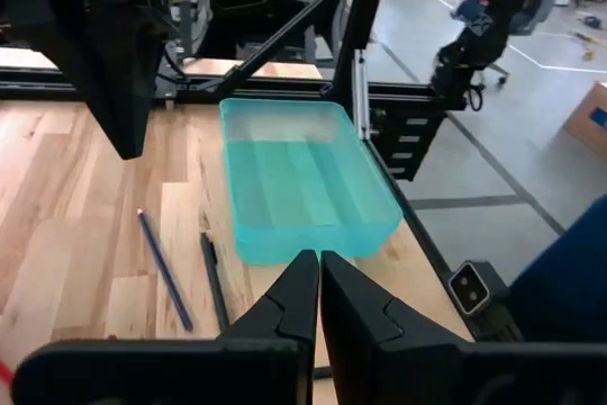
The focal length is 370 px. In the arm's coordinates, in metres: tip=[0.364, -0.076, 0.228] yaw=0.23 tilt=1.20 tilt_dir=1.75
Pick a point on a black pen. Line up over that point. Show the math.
Black pen: at (214, 280)
Spot straight below the gripper: below the image
Error right in the image ≈ -0.061 m
Error up in the image ≈ 0.161 m
Image right, in the arm's axes = (cos(yaw), sin(yaw)) = (cos(0.23), sin(0.23)) = (0.974, 0.228)
Image up, in the arm's axes = (-sin(yaw), cos(yaw)) = (-0.228, 0.974)
Move = error right × image right + error up × image up = -0.061 × (0.974, 0.228) + 0.161 × (-0.228, 0.974) = (-0.096, 0.143) m
New position = tip + move = (0.364, -0.076) + (-0.096, 0.143) = (0.268, 0.067) m
Distance to move = √((-0.096)² + 0.143²) = 0.172 m
Lined up before the move (within 0.02 m)? 0.172 ≥ 0.02, so no
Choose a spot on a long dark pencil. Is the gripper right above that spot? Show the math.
Long dark pencil: at (163, 270)
Spot straight below the gripper: below the image
Error right in the image ≈ -0.115 m
Error up in the image ≈ 0.170 m
Image right, in the arm's axes = (cos(yaw), sin(yaw)) = (cos(0.23), sin(0.23)) = (0.974, 0.228)
Image up, in the arm's axes = (-sin(yaw), cos(yaw)) = (-0.228, 0.974)
Move = error right × image right + error up × image up = -0.115 × (0.974, 0.228) + 0.170 × (-0.228, 0.974) = (-0.151, 0.139) m
New position = tip + move = (0.364, -0.076) + (-0.151, 0.139) = (0.213, 0.063) m
Distance to move = √((-0.151)² + 0.139²) = 0.205 m
Lined up (within 0.02 m)? 0.205 ≥ 0.02, so no
